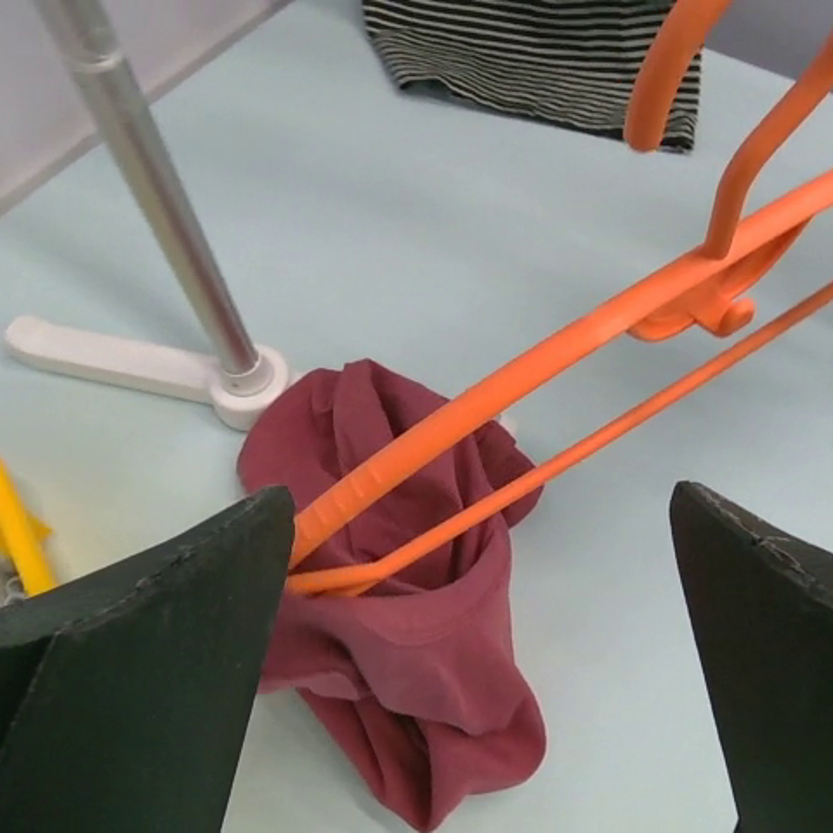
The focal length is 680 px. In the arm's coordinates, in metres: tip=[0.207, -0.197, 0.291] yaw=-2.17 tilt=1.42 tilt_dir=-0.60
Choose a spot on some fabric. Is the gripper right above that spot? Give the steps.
Fabric: pixel (406, 672)
Spot straight below the gripper: (478, 685)
Offset right in the picture ≈ -0.033 m
Offset up in the picture ≈ 0.003 m
Picture right, in the arm's axes = (cos(yaw), sin(yaw)) = (cos(-2.17), sin(-2.17)) = (-0.564, -0.826)
Picture up, in the arm's axes = (-sin(yaw), cos(yaw)) = (0.826, -0.564)
Move = offset right × picture right + offset up × picture up = -0.033 × (-0.564, -0.826) + 0.003 × (0.826, -0.564) = (0.021, 0.026) m
Target = tip + move = (0.207, -0.197) + (0.021, 0.026) = (0.228, -0.171) m
Distance to move = √(0.021² + 0.026²) = 0.033 m
Lined up (within 0.02 m)? 0.033 ≥ 0.02, so no
